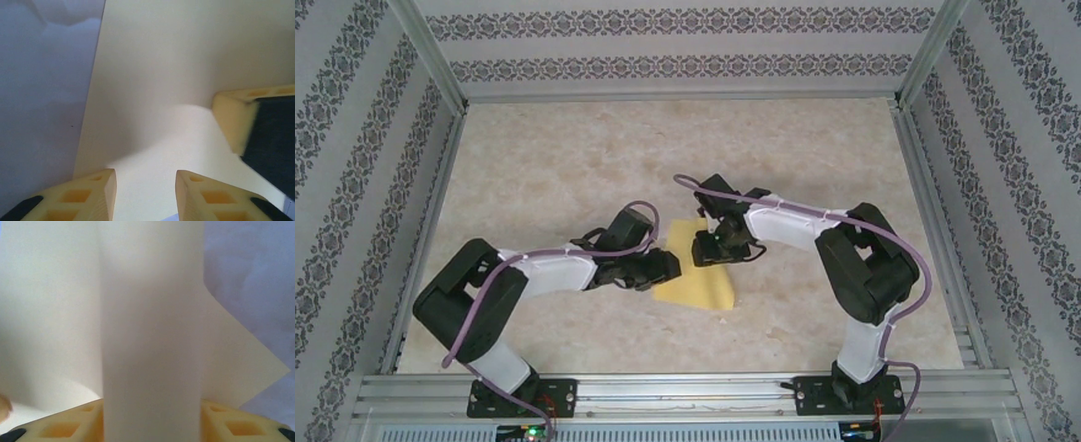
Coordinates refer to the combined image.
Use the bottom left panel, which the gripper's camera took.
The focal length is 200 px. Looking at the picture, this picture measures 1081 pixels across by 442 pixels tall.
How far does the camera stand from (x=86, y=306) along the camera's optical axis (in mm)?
93

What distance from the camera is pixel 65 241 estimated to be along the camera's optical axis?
87mm

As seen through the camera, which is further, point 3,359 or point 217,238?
point 3,359

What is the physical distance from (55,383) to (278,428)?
10.9 centimetres

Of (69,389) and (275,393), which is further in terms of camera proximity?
(69,389)

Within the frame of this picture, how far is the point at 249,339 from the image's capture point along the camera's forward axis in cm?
7.9

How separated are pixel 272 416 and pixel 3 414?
15.6cm

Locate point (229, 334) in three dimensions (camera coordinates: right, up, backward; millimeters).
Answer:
(34, -1, -80)

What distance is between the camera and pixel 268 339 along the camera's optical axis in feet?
0.253

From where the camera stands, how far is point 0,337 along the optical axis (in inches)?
4.45

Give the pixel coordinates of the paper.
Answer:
(151, 338)

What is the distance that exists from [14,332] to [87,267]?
0.195 feet

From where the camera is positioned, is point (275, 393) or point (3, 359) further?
point (3, 359)

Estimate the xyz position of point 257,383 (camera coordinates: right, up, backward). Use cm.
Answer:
(4.8, -2.2, -8.3)

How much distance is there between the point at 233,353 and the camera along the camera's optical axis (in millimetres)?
81

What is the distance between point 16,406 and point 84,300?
92mm

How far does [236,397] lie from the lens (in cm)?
8.6

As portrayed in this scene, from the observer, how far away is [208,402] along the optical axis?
0.274 feet
